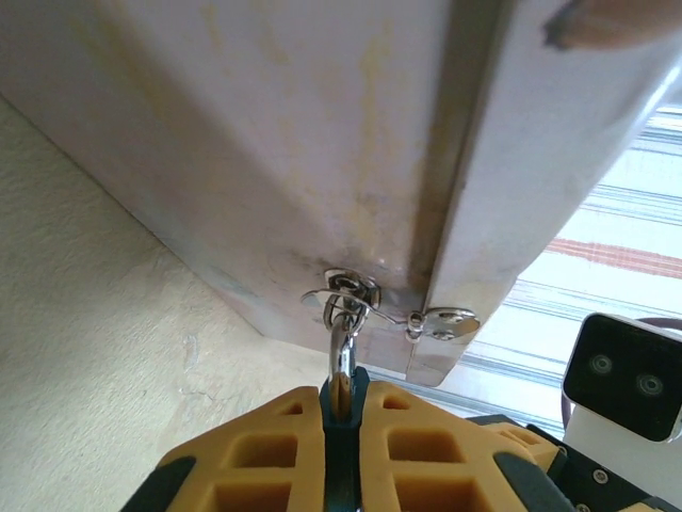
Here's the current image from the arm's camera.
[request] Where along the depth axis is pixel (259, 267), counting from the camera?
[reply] 4.1 inches
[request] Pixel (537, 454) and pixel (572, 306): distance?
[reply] 24.7 inches
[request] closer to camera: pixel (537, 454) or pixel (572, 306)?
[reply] pixel (537, 454)
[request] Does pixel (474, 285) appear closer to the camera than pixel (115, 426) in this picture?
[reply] yes
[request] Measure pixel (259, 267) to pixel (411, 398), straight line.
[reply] 1.9 inches
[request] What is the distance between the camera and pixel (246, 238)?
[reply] 3.5 inches
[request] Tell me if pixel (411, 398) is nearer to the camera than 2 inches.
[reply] no
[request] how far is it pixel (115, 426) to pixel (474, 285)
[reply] 3.9 inches
